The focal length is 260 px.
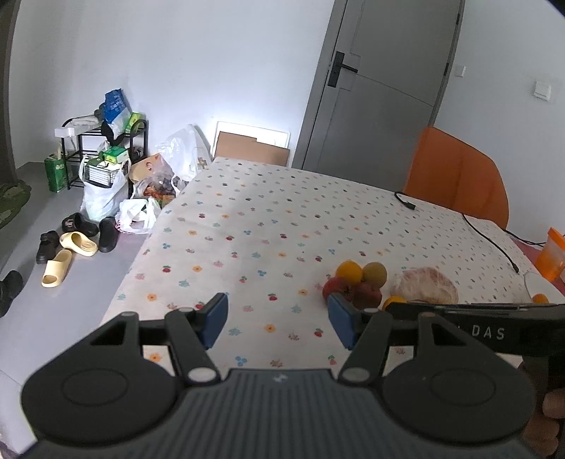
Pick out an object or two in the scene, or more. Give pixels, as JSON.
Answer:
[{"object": "plate", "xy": [529, 282]}]

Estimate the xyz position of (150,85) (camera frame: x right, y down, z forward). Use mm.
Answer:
(-821, -955, 1326)

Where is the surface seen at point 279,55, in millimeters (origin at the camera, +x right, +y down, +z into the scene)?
(-6, -1059, 1285)

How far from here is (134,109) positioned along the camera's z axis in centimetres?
140.4

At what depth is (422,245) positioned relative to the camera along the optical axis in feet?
1.087

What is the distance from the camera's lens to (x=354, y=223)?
0.336 metres

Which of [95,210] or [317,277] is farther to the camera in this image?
[95,210]

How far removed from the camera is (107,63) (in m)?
1.178

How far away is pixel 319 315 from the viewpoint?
19.8 centimetres

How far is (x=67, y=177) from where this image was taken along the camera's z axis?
54.84 inches

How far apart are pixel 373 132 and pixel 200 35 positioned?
1.256 metres

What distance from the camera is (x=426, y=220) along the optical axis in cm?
41.4

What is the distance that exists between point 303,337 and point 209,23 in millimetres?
1699

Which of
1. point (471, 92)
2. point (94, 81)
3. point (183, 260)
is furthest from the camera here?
point (94, 81)

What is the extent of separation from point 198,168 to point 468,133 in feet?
5.150

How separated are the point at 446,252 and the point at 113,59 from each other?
1.985 meters

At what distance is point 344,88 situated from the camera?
1381 millimetres

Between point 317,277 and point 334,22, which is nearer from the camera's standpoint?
point 317,277
